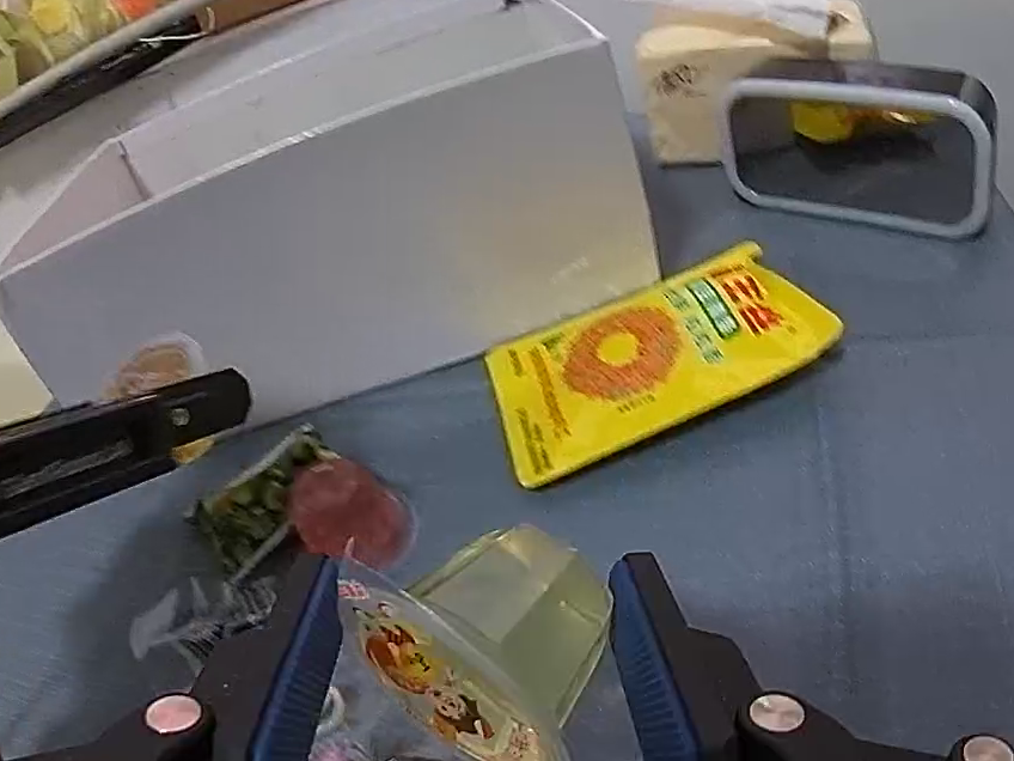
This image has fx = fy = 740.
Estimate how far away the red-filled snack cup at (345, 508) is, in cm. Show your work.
Actual span ≈ 4.5 cm
Edge pixels: (290, 495), (413, 526)
Span in the image = √((413 − 290)² + (526 − 495)²) = 127 px
Depth = focal length × actual span / span in the image = 740 × 4.5 / 127 = 26.2 cm
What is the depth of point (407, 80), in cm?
43.3
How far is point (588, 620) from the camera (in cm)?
12.0
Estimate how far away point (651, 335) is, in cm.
27.1
